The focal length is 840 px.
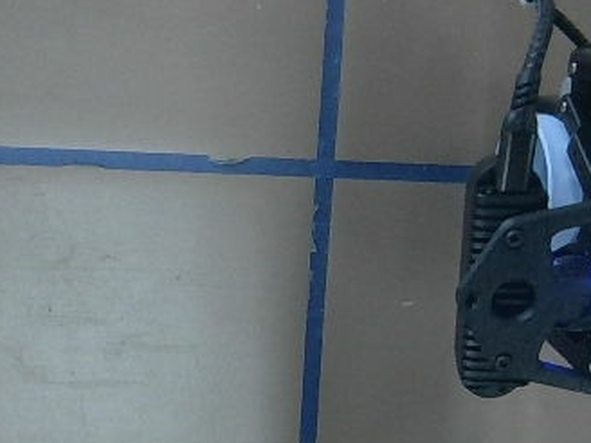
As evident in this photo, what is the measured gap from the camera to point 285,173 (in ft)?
1.521

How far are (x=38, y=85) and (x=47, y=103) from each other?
11 mm

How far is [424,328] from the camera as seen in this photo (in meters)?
0.479

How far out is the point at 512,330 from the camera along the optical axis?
29.4cm

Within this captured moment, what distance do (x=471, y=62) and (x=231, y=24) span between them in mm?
129

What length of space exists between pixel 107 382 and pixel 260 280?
10.6 centimetres

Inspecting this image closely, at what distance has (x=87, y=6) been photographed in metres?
0.447

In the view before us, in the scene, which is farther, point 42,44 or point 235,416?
point 235,416

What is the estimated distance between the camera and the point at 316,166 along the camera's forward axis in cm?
46.4

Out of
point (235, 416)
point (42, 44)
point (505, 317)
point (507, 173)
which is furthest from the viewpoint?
point (235, 416)

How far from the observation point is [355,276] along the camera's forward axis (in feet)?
1.551

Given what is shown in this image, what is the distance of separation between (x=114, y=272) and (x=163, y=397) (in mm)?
77

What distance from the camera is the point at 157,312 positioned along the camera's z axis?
47.0 cm

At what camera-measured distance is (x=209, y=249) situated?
1.531 ft

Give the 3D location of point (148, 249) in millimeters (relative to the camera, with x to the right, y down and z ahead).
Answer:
(-82, 15, 465)

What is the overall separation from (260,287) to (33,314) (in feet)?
0.425

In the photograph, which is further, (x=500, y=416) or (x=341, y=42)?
(x=500, y=416)

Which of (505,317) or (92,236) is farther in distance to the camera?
(92,236)

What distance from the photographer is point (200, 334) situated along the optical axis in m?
0.472

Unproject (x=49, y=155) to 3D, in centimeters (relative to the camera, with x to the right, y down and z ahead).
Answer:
(-13.4, -3.6, 45.5)

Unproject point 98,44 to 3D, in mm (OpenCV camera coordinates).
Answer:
(-105, -94, 450)

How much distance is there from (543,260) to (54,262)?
0.280 meters

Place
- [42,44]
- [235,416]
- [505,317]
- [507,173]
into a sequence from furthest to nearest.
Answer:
[235,416] → [42,44] → [507,173] → [505,317]
